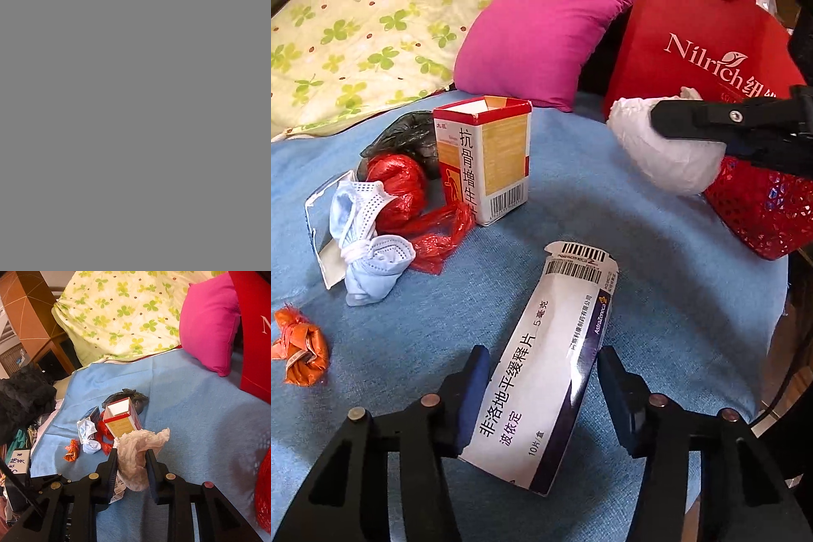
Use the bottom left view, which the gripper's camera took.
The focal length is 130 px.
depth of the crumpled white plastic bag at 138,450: 12 cm
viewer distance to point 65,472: 26 cm
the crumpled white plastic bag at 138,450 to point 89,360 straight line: 110 cm
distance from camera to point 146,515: 13 cm
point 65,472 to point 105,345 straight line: 80 cm
